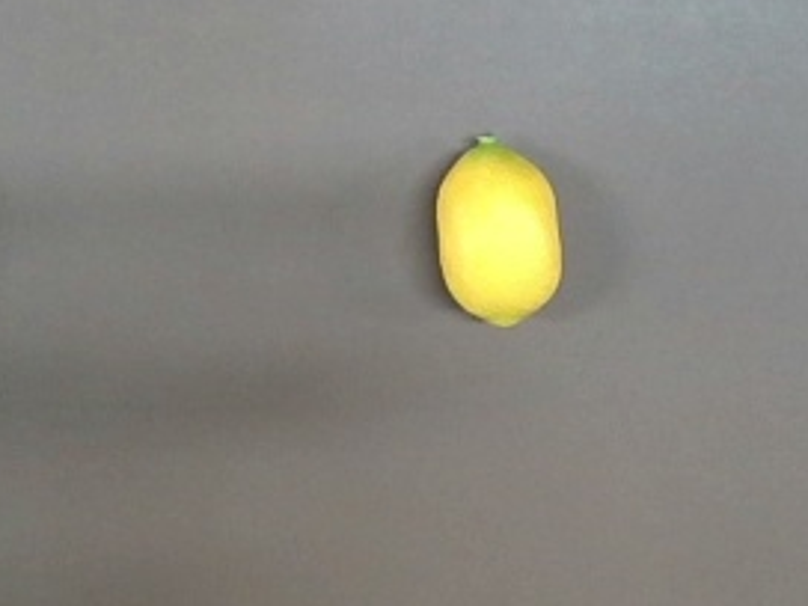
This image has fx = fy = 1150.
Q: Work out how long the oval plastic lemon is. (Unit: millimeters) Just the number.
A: 87
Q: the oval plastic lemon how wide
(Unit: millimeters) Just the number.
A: 57
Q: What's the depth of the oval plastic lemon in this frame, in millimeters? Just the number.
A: 536
